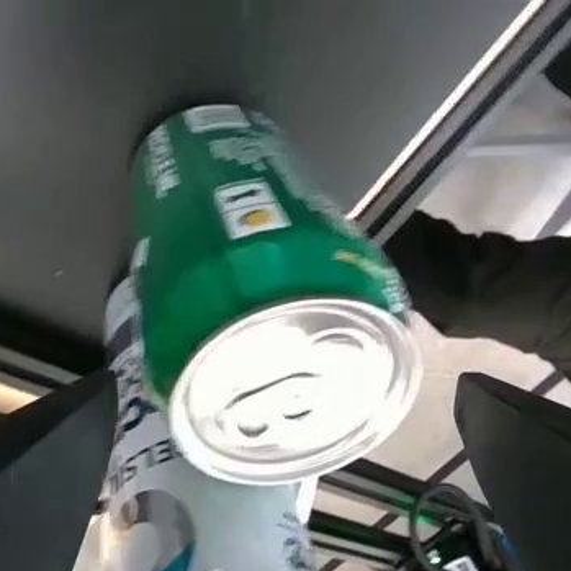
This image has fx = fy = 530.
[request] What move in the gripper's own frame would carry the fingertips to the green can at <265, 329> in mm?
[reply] 5 mm left, 14 mm up and 0 mm back
